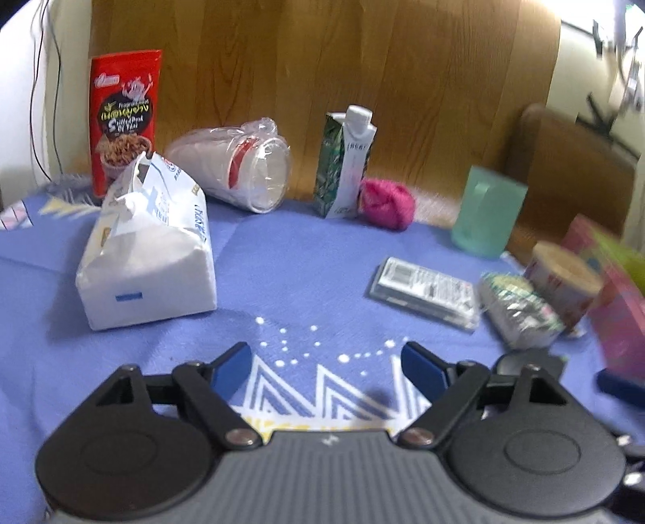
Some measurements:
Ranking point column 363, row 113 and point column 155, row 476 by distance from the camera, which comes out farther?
point column 363, row 113

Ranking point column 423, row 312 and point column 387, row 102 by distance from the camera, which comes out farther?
point column 387, row 102

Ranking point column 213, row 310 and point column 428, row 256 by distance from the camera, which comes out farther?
point column 428, row 256

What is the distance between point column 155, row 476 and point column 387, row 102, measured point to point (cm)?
43.2 cm

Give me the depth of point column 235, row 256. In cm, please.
23.5 cm

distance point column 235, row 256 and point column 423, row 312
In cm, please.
15.2 cm

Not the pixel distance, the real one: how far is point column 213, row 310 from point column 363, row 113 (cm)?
24.0 cm

